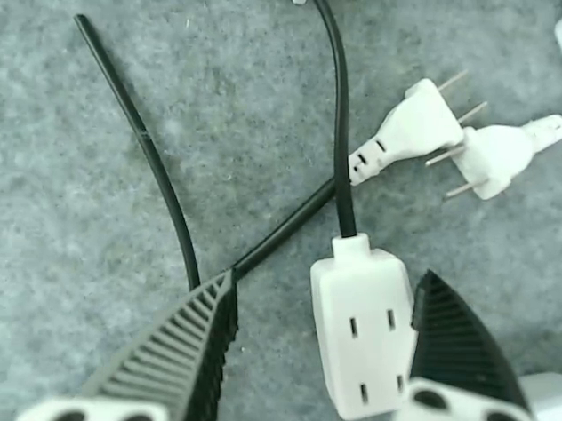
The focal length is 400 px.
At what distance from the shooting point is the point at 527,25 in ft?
0.47

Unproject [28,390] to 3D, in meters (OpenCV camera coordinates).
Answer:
(-0.085, 0.061, 0.135)

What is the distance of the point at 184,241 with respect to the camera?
13.2cm

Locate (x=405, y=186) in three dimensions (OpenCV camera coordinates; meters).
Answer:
(0.044, -0.008, 0.143)

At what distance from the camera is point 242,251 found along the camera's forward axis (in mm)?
139

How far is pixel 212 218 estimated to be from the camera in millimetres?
137

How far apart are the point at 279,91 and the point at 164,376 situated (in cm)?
9.6

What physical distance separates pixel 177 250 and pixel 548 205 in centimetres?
13.5

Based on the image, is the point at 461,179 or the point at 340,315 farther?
the point at 461,179

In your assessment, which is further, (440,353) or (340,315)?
(340,315)

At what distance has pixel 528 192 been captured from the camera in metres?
0.15

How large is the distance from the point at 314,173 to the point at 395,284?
4.6cm

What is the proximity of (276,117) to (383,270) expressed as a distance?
62mm

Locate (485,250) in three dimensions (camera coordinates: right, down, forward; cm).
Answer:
(7.5, 1.5, 14.7)

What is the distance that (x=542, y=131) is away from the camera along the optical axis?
13.7 centimetres

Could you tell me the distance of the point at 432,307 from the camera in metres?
0.10

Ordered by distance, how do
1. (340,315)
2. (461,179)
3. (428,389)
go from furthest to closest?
(461,179) → (340,315) → (428,389)

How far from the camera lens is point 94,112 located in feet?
0.43

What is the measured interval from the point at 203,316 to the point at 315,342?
5.8cm

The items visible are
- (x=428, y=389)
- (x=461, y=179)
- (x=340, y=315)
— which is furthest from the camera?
(x=461, y=179)

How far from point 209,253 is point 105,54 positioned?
0.240 feet

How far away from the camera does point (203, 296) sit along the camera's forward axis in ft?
0.35

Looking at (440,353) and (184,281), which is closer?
(440,353)
